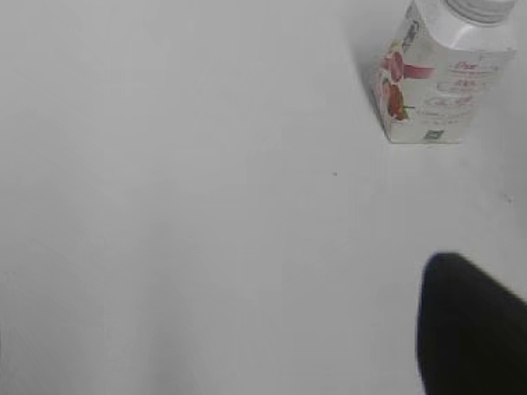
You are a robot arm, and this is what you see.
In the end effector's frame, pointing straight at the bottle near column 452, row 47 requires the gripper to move down.
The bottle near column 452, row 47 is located 30.2 centimeters from the end effector's fingertips.
